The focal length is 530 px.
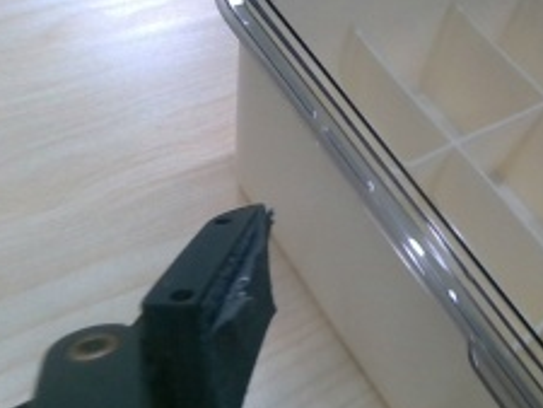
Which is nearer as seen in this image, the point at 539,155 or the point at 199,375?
the point at 199,375

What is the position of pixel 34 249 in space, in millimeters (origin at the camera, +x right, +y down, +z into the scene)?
(-77, 15, 189)

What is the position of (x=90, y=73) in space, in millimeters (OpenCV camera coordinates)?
(-74, -54, 234)

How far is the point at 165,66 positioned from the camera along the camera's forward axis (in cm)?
24.4

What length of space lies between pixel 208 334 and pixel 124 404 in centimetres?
1.4

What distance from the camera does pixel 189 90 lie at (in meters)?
0.24

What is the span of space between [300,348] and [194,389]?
0.11 meters

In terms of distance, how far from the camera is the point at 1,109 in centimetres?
21.8

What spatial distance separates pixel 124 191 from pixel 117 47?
7.7 cm

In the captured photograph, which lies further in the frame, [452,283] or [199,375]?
[452,283]

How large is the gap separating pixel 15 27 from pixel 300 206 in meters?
0.16

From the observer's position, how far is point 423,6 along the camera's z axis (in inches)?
8.42

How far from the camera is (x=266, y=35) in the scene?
0.471 ft

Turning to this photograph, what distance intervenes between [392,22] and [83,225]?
14.1 centimetres

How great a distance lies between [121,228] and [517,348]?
144 millimetres

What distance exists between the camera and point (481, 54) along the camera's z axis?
8.57 inches

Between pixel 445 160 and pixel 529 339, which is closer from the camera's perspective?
pixel 529 339

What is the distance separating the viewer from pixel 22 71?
0.755ft

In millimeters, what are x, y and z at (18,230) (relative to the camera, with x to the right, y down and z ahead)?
(-83, 9, 192)

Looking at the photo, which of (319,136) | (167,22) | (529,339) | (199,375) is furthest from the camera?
(167,22)

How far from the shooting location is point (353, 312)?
0.16 meters

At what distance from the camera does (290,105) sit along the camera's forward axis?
0.443ft

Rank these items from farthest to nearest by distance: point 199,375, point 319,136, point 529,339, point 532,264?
point 532,264
point 319,136
point 529,339
point 199,375
